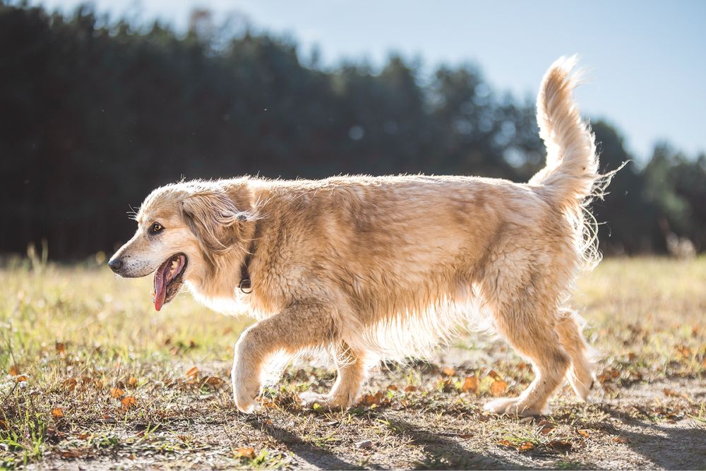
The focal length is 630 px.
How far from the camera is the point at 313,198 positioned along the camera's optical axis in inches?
171

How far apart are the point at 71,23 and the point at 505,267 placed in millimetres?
16494

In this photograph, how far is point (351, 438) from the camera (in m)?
3.70

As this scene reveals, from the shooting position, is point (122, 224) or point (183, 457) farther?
point (122, 224)

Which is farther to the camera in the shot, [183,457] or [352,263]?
[352,263]

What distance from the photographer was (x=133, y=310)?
729 centimetres

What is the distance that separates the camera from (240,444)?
3514mm

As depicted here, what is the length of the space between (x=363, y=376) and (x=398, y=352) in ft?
1.06

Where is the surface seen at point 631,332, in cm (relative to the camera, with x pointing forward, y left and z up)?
(687, -303, -106)

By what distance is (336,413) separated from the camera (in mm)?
4133

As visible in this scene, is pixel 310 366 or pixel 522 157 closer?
pixel 310 366

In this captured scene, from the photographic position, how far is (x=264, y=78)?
1050 inches

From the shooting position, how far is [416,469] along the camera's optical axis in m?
3.28

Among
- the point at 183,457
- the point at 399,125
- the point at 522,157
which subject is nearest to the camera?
the point at 183,457

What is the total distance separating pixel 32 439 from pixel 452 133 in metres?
35.7

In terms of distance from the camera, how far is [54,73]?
17.8m

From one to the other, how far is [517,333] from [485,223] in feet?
2.54

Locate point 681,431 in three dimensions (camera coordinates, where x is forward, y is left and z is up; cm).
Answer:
(400, -208, -124)

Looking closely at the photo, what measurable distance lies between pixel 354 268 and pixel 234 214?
0.87 metres

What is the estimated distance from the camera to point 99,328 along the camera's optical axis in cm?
626

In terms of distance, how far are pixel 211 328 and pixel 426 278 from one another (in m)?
3.01

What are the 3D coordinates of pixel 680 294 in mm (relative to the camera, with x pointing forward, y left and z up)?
(9414, -4890, -874)

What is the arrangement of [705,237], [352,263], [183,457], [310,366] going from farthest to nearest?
[705,237]
[310,366]
[352,263]
[183,457]
